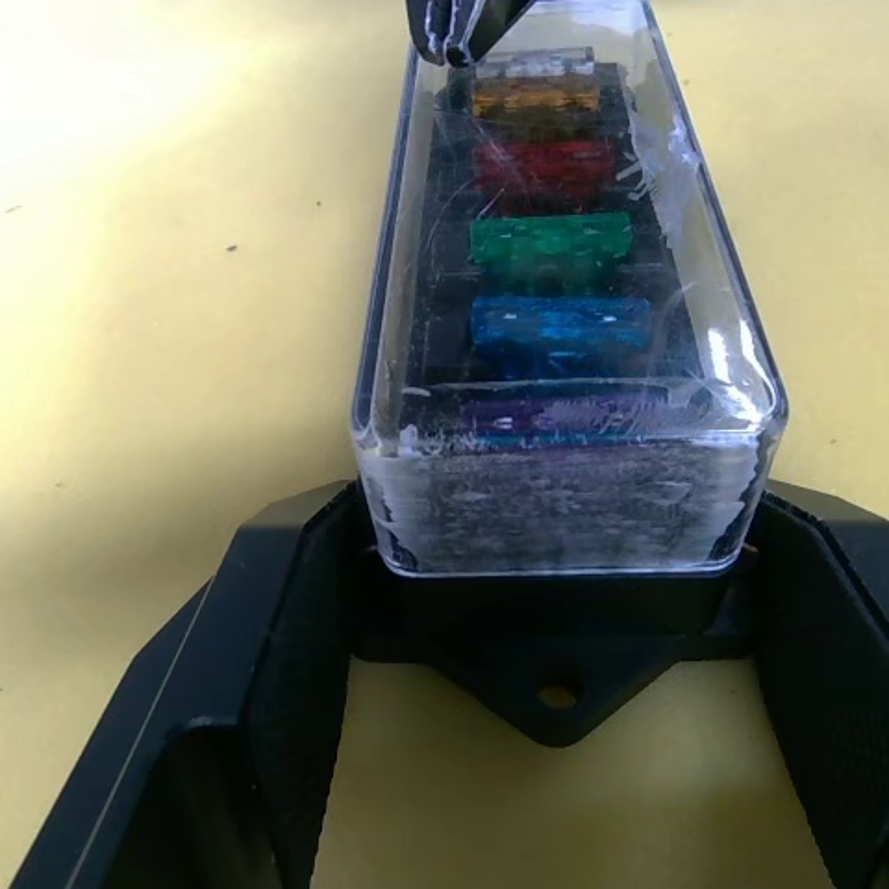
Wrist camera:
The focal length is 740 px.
What is the distance between the camera and the fuse @ (525, 250)? Round it. Say it as you would aloud. Answer: three inches
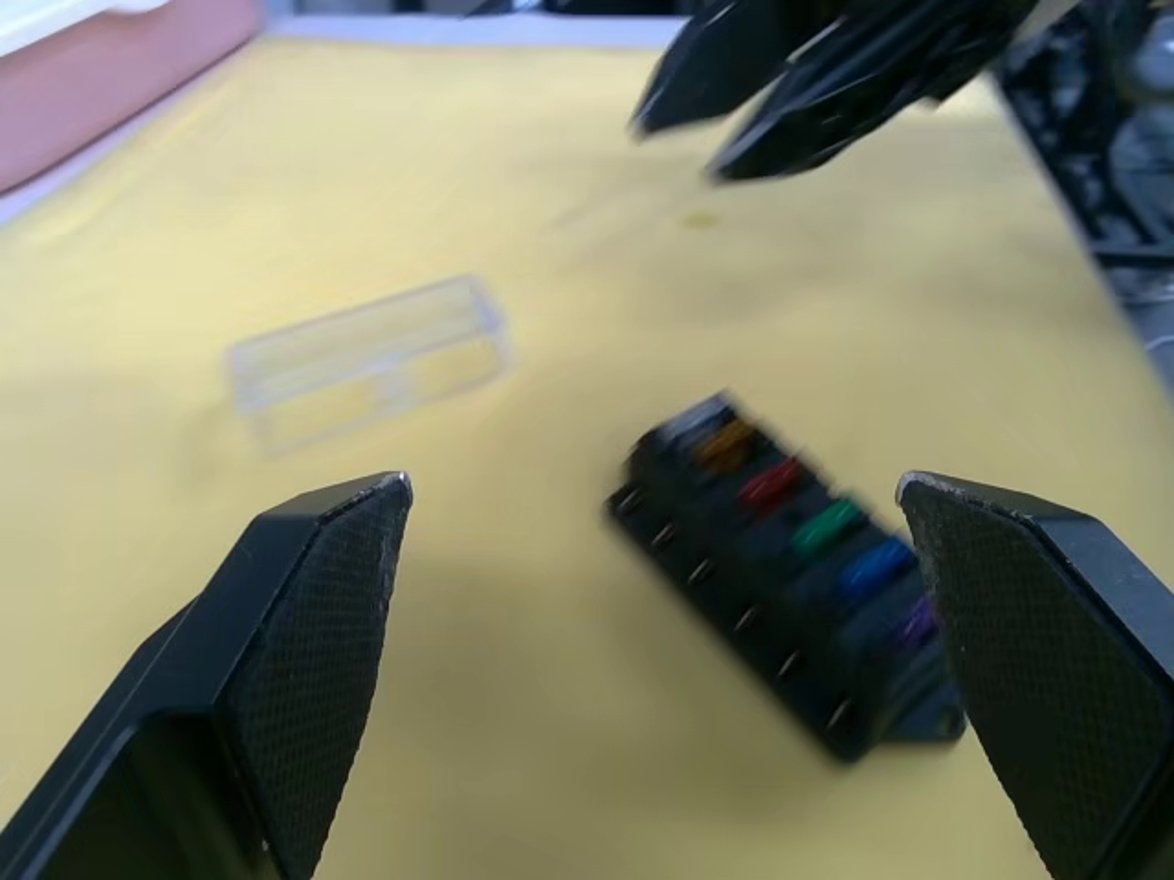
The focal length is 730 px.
What is the distance between the camera and the black fuse box @ (784, 563)? Round it. Say it as you would aloud. Answer: seven inches
